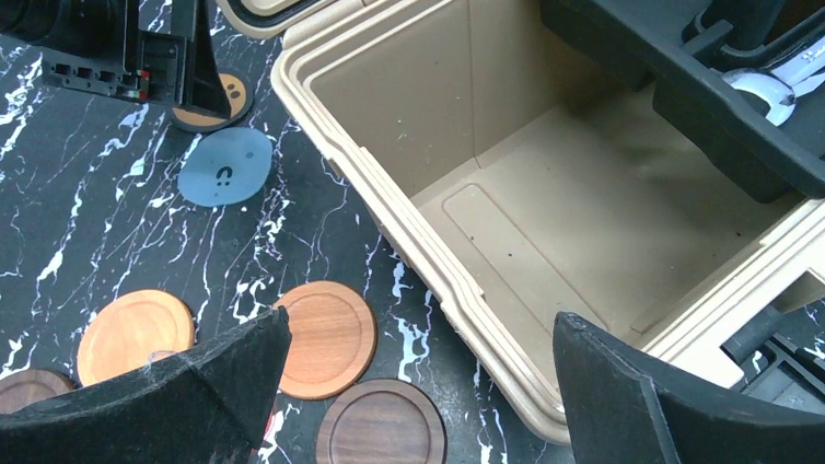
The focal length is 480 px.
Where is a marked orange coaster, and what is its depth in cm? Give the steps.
Pixel: (142, 326)
Edges: (78, 351), (187, 309)
Size in the image = √((187 − 78)² + (351 − 309)²) = 117 px
Physical size ≈ 8.9 cm
Depth = focal length × physical size ÷ size in the image = 480 × 8.9 ÷ 117 = 36.5 cm
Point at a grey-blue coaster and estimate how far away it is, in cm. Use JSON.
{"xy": [227, 169], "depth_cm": 42.9}
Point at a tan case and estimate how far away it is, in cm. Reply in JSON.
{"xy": [552, 206], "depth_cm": 38.6}
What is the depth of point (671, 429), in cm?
7.6
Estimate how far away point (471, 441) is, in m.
0.324
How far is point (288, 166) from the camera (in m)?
0.426
